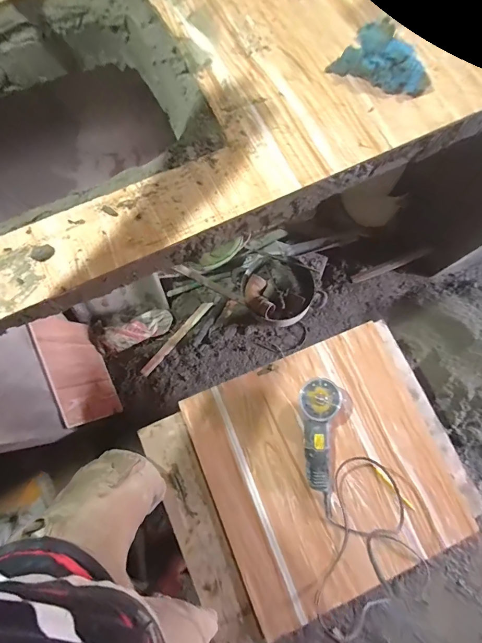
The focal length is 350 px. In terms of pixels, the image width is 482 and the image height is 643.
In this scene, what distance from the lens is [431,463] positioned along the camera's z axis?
3.272 feet

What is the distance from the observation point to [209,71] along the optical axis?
565 millimetres

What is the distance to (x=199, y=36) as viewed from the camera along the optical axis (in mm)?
585

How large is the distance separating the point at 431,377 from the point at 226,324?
850mm

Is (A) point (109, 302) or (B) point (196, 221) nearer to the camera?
(B) point (196, 221)

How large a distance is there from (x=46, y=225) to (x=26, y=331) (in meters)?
0.649

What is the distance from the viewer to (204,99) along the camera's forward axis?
553mm

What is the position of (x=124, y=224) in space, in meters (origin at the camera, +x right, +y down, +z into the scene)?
(-0.163, -0.137, 0.486)

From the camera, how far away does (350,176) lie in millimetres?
564

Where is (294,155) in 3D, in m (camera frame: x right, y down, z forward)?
(0.082, -0.253, 0.528)

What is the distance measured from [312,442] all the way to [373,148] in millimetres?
695

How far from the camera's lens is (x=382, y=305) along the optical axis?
60.28 inches

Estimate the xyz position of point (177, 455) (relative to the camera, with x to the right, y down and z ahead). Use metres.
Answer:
(-0.177, 0.371, 0.954)

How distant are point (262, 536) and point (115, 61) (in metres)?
1.151

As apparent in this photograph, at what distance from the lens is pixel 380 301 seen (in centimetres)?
153.8

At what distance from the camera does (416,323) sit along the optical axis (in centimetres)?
146.7

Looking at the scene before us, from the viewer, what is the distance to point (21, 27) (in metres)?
0.615

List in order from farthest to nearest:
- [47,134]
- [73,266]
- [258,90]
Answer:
[47,134]
[258,90]
[73,266]

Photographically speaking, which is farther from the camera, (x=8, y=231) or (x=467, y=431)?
(x=467, y=431)

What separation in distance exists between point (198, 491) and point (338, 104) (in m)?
0.938

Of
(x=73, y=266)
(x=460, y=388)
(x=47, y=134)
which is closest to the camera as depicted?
(x=73, y=266)

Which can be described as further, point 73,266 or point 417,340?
point 417,340

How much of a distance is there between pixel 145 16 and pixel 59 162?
1.915 feet
